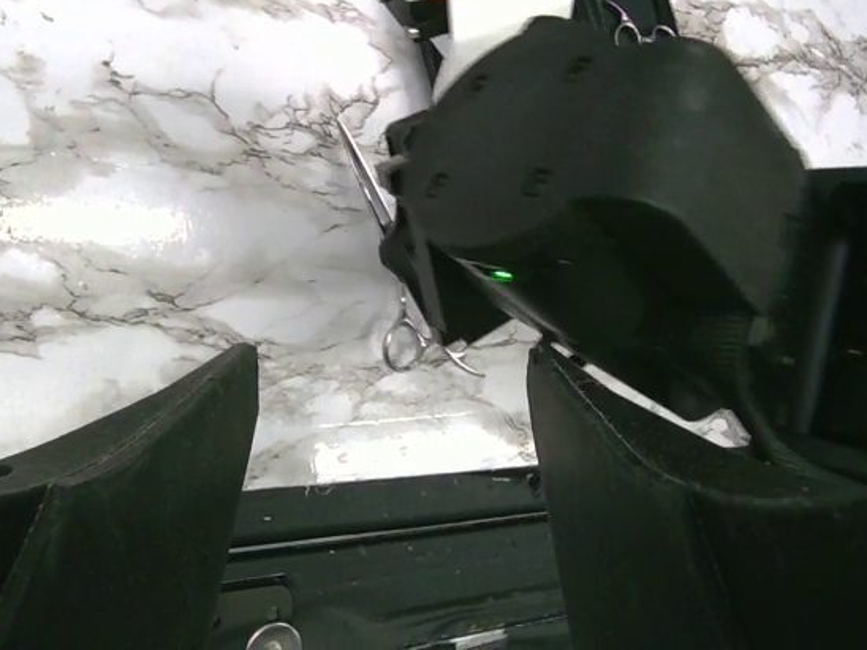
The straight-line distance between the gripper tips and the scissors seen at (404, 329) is 22.1cm.
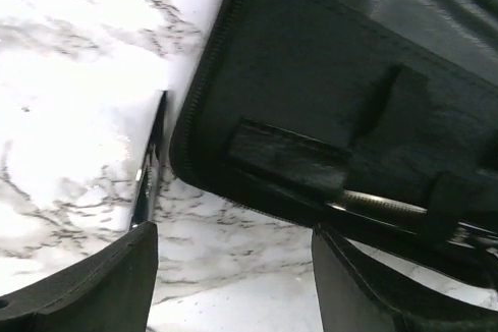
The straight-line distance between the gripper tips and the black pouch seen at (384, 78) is 9.1cm.
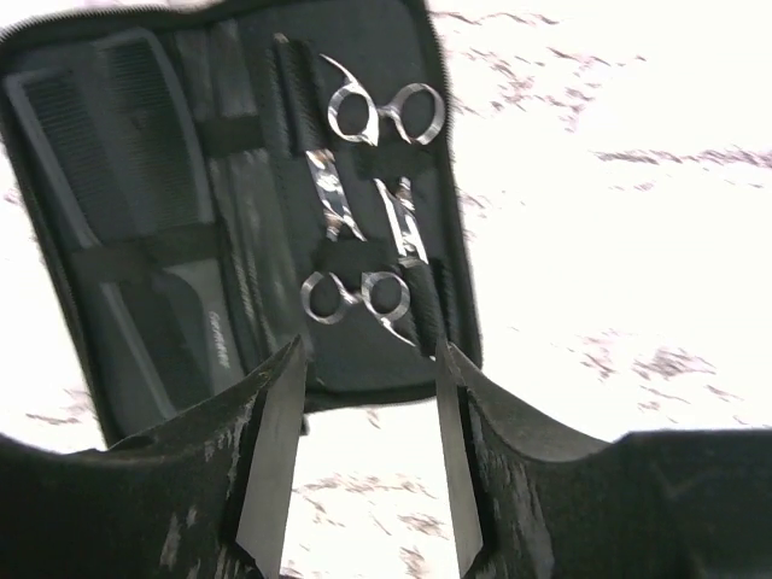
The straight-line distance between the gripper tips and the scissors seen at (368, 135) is 13.1cm.
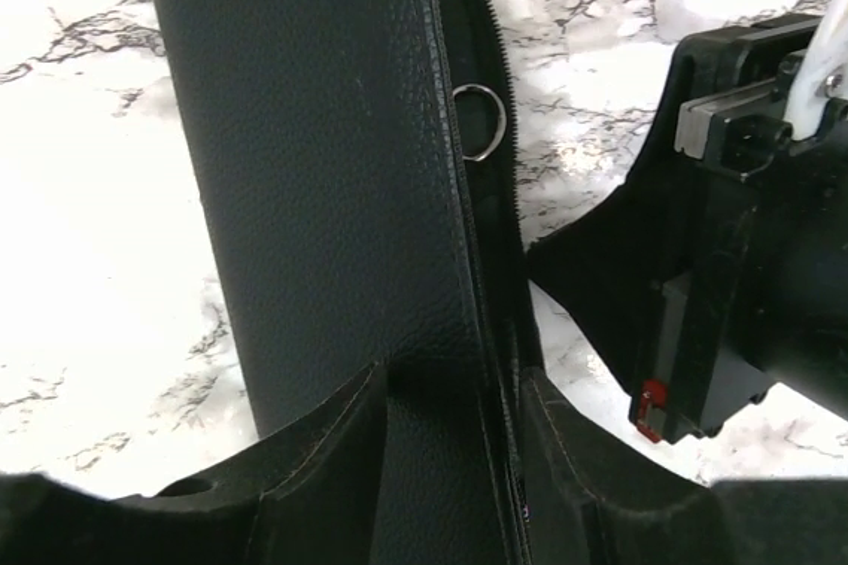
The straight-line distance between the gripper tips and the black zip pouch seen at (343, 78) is 7.9cm.
